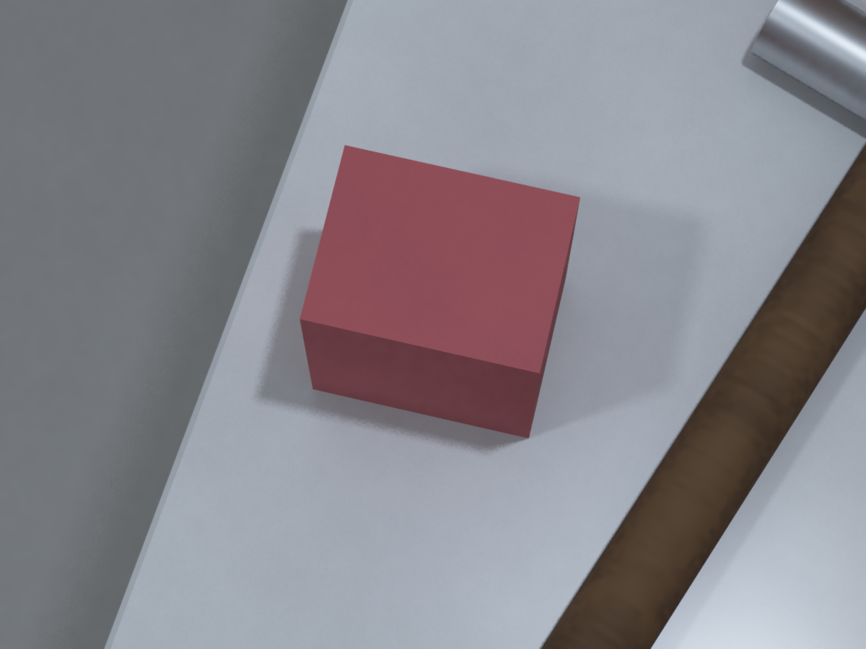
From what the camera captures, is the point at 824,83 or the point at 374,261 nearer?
the point at 374,261

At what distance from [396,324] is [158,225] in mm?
941

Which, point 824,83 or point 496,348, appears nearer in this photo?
point 496,348

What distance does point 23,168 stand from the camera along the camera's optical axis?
62.08 inches

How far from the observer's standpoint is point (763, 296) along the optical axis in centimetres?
72.0

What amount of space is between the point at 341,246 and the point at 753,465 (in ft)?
0.431

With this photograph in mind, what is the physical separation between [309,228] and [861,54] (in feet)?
0.544

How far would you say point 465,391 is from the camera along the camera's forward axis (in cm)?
67.4

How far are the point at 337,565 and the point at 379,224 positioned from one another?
4.20 inches

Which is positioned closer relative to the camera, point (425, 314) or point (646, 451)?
point (425, 314)

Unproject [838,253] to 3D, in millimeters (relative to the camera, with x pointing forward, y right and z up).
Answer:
(697, 113, 20)

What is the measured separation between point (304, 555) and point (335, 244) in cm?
10.1

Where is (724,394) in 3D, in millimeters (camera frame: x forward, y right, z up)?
(688, 80, -19)

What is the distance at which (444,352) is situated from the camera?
640 mm

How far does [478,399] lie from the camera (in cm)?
67.9

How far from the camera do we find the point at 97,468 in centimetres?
152.5

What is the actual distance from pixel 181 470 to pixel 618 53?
17.8cm

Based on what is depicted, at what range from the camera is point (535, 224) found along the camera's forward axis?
25.55 inches

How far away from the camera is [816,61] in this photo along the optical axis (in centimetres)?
71.6

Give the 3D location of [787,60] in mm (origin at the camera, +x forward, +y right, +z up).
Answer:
(721, 102, 76)

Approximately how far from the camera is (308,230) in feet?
2.380
